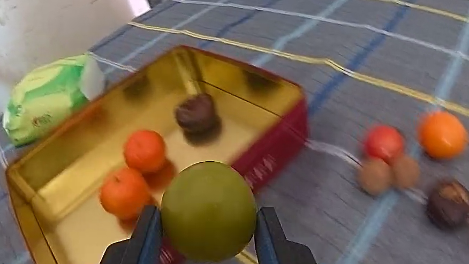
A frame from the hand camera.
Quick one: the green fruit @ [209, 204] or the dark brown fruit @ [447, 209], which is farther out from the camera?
the dark brown fruit

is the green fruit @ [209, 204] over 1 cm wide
yes

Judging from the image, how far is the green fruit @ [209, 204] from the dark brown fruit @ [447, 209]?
16.9 cm

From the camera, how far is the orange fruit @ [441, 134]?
20.3 cm

